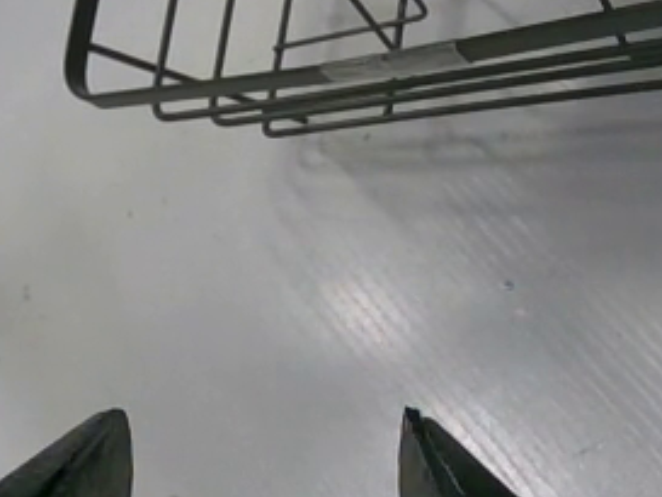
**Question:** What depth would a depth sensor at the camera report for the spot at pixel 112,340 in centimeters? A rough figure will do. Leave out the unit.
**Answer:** 47

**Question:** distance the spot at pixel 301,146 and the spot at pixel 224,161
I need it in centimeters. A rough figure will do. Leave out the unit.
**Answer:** 5

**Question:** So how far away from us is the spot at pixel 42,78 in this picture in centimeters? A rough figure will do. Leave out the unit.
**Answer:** 57

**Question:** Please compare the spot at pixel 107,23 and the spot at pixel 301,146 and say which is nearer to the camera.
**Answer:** spot at pixel 301,146

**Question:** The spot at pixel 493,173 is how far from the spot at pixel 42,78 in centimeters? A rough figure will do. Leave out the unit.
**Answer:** 31

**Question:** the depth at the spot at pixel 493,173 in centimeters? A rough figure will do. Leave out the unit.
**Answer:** 37

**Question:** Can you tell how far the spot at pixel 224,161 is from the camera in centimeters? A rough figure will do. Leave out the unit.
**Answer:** 46

